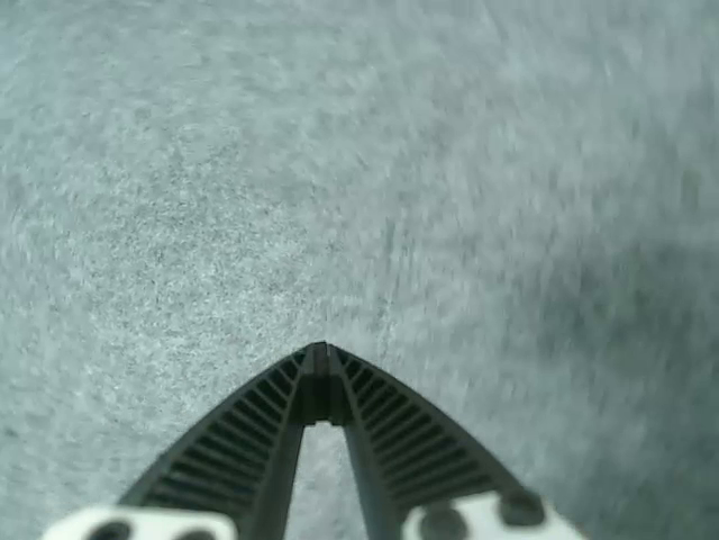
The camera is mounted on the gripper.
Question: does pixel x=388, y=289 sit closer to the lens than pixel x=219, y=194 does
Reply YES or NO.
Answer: YES.

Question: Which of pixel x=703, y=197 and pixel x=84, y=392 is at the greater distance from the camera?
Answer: Looks like pixel x=84, y=392.

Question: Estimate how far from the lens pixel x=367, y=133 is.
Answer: Depth: 265 millimetres.

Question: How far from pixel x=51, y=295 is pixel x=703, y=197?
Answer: Roughly 334 millimetres in a straight line.

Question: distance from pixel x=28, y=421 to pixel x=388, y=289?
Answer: About 206 millimetres, straight-line.

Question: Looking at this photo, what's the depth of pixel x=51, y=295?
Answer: 289 millimetres from the camera.

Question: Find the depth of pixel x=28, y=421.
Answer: I'd say 272 millimetres.

